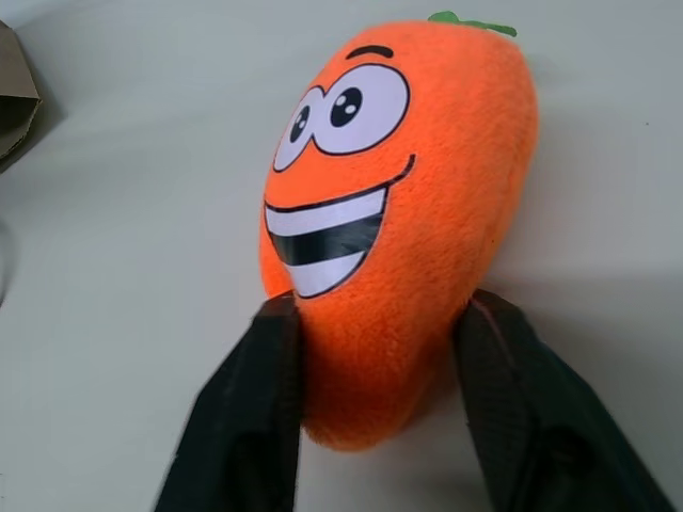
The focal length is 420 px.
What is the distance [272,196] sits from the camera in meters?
0.097

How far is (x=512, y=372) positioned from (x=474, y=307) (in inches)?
0.58

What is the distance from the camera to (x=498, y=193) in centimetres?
8.2

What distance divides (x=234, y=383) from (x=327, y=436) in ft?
0.088

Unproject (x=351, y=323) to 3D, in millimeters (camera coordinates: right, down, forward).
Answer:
(3, 13, 79)

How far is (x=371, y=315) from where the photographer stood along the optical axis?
0.078 metres

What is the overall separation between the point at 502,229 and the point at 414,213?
1.8 cm

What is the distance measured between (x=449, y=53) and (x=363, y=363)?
0.219 feet

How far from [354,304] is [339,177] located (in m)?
0.027

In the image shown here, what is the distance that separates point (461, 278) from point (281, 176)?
0.149 ft

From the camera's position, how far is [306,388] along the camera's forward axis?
82 mm

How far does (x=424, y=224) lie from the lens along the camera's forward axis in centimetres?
7.9

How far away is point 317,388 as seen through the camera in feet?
0.269

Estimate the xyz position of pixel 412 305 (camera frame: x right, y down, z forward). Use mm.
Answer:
(14, 9, 78)

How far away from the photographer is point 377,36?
0.334ft

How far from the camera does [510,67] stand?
88 millimetres

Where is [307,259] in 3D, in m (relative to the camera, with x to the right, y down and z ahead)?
(-0.006, 0.001, 0.087)

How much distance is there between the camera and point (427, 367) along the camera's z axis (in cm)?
8.2
